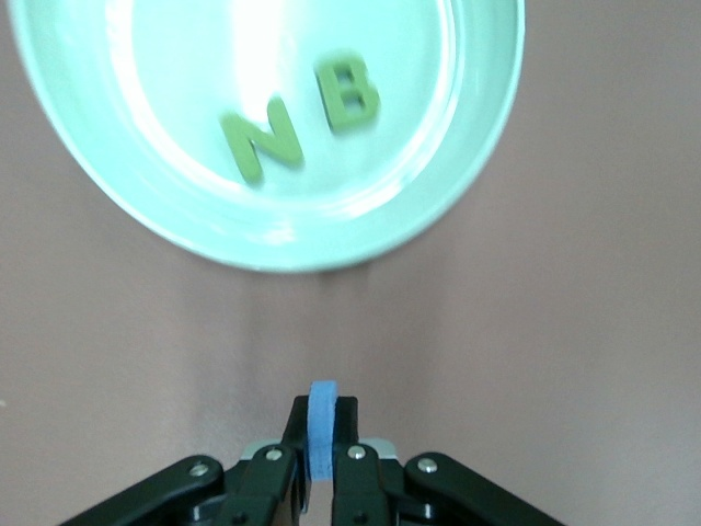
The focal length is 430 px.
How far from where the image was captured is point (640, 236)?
0.231 metres

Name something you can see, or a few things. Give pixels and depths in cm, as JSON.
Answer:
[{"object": "mint green plate", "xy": [165, 66], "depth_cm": 18.4}, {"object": "blue foam letter", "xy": [323, 421], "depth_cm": 13.8}]

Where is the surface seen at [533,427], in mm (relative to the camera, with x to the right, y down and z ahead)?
(106, 95, 246)

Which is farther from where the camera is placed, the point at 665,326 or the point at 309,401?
the point at 665,326

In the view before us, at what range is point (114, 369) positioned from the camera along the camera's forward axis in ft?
0.681

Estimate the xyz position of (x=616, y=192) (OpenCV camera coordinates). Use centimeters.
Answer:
(14.1, -3.9, 22.5)

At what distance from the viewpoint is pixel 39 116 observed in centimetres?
18.3

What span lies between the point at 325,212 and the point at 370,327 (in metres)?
0.065

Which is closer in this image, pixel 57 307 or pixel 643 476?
pixel 57 307

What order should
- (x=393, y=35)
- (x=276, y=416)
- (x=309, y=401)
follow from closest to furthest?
(x=309, y=401) < (x=393, y=35) < (x=276, y=416)

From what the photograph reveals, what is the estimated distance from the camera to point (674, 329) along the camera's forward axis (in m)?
0.245

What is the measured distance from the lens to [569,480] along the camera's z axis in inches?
10.09

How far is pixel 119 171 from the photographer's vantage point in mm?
173

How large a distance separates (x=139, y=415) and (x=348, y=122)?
17.8 cm

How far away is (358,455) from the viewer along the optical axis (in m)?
0.115

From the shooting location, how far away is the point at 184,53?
18.4 cm

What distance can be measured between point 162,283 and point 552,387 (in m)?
0.219

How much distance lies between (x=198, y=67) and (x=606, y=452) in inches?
12.13
